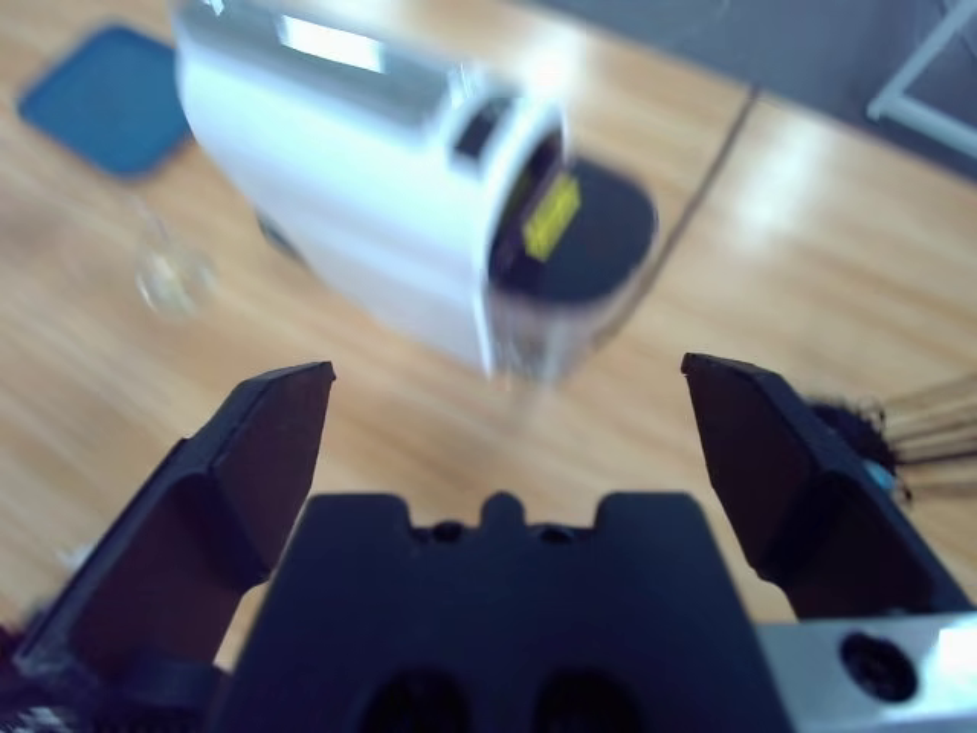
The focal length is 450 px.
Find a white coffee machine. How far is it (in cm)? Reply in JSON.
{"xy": [422, 182], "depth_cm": 21.0}
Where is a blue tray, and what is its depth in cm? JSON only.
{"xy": [107, 103], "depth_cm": 49.7}
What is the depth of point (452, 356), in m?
0.396
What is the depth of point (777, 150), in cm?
46.3
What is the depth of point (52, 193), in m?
0.465
